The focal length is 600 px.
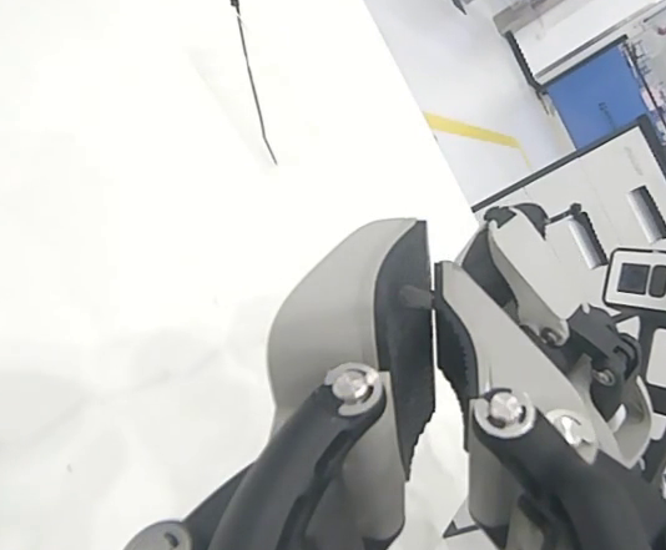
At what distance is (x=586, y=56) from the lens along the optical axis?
12.860 ft

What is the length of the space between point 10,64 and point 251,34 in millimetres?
203

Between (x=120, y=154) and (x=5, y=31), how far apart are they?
6.5 centimetres

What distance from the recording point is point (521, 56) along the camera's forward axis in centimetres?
396.5

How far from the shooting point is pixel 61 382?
0.221 meters

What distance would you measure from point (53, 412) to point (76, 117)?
0.135 metres

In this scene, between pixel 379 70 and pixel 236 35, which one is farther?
pixel 379 70

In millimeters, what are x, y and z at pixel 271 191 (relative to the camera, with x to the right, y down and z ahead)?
(-37, -53, 364)

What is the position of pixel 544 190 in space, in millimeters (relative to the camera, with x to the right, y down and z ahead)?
(421, -169, 1058)

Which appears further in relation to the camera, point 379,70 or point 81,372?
point 379,70

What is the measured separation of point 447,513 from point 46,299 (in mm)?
260

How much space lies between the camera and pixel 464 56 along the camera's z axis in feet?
10.170

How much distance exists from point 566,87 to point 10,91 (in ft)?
14.926

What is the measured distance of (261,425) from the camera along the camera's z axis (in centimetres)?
27.7

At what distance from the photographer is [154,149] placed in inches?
12.02

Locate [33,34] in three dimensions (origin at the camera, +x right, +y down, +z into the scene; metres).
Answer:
(-0.133, -0.110, 0.279)

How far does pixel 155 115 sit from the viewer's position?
317 mm

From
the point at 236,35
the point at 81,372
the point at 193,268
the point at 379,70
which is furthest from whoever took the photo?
the point at 379,70

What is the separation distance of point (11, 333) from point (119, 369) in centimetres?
3.9

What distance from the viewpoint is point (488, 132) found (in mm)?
2819

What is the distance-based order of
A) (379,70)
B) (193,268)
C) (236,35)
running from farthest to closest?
(379,70)
(236,35)
(193,268)

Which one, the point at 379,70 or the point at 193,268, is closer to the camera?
the point at 193,268

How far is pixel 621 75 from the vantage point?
3893mm
